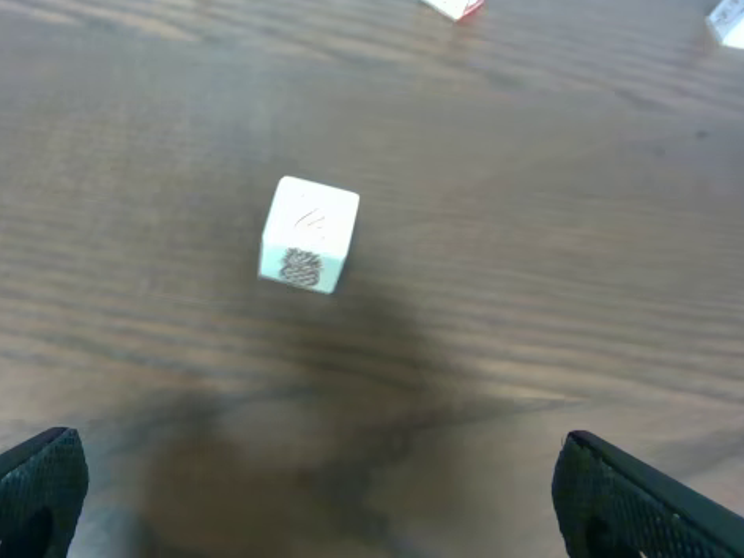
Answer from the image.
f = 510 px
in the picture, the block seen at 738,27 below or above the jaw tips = Above
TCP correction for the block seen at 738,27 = Right 27.9 cm, then up 7.1 cm
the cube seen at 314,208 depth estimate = 18.7 cm
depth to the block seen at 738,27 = 33.5 cm
